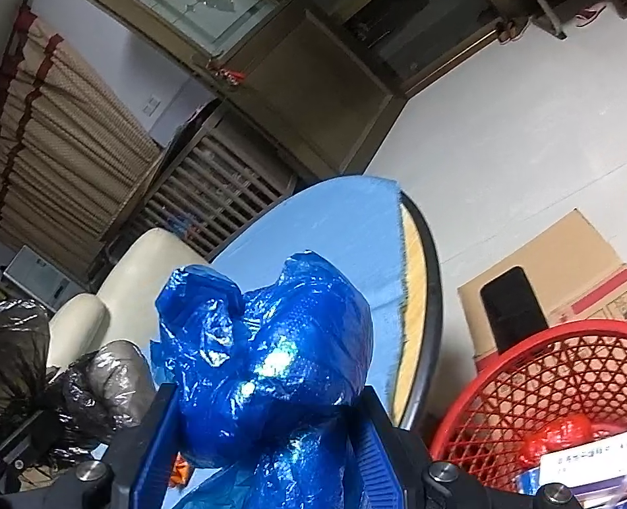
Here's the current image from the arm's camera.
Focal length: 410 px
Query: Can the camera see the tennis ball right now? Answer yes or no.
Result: no
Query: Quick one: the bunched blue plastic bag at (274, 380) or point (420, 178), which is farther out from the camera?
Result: point (420, 178)
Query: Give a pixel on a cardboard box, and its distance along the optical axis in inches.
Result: (578, 275), 17.1 inches
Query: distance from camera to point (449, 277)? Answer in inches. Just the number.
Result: 51.7
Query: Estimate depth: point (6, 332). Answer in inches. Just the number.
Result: 6.0
